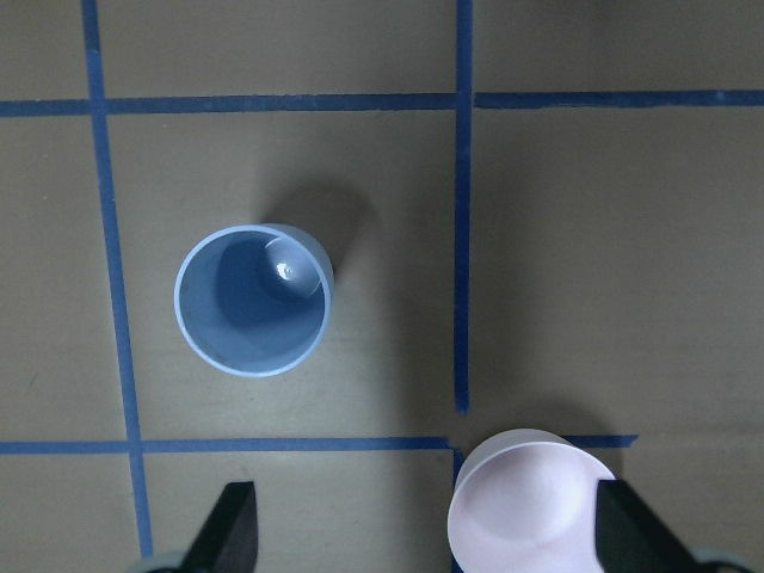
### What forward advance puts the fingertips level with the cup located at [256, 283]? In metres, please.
0.224

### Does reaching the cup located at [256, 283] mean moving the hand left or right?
left

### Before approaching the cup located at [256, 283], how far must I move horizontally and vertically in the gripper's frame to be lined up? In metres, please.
left by 0.101; up by 0.037

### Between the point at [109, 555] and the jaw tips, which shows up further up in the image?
the jaw tips

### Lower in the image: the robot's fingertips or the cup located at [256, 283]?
the robot's fingertips

